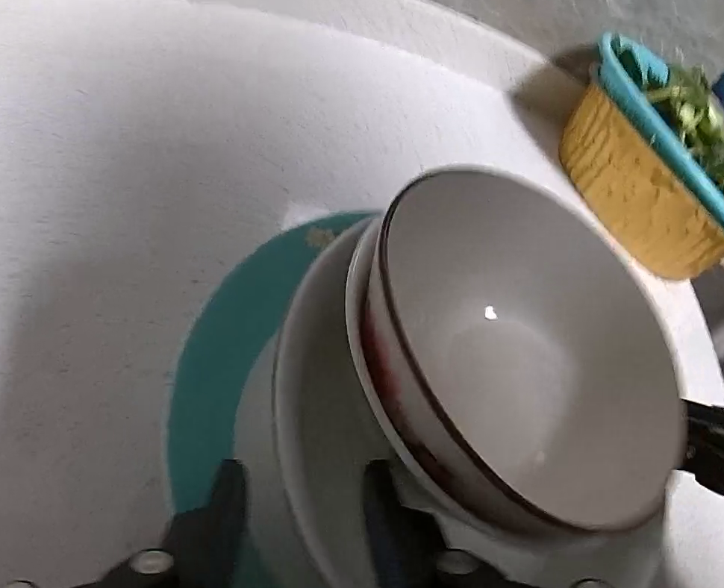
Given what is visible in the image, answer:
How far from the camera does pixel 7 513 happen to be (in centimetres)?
10.8

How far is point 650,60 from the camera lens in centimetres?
43.6

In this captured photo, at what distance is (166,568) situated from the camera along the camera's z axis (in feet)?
0.211

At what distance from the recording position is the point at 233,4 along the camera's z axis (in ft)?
1.350

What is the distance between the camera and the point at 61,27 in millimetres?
311

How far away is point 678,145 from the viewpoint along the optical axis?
0.328 metres

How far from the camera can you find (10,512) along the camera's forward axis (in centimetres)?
10.9
